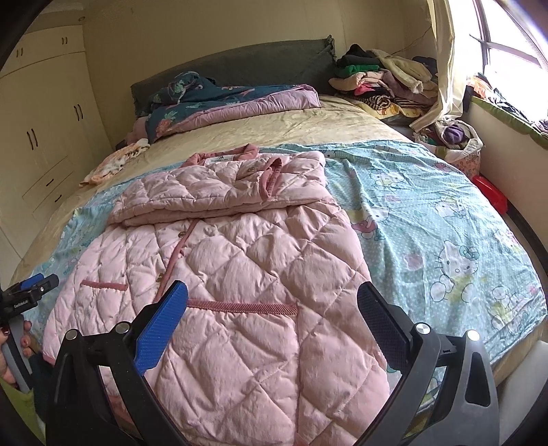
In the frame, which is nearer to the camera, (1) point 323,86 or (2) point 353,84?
(2) point 353,84

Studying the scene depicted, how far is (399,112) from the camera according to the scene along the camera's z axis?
1.248 metres

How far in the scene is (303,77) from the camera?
5.332ft

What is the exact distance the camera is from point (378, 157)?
52.2 cm

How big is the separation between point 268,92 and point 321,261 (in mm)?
1334

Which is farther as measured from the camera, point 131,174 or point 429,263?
point 131,174

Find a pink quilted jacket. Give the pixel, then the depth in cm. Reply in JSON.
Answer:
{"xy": [233, 247], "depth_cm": 29.4}

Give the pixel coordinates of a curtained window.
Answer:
[496, 31]

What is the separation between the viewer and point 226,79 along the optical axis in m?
1.633

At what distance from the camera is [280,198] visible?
347 millimetres

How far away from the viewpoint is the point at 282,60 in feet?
5.073

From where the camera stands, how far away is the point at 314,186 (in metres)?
0.358

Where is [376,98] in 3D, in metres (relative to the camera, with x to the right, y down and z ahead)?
(0.786, -0.957, 1.234)

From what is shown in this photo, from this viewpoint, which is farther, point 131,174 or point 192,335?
point 131,174

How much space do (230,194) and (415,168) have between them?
18.54 inches

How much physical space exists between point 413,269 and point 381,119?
5.034 ft

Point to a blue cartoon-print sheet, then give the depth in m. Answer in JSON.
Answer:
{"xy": [427, 213], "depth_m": 0.319}

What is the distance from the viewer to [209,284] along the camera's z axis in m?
0.248

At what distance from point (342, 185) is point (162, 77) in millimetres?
2253

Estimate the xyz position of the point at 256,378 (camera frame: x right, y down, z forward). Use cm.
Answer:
(-1.5, 14.2, 15.8)
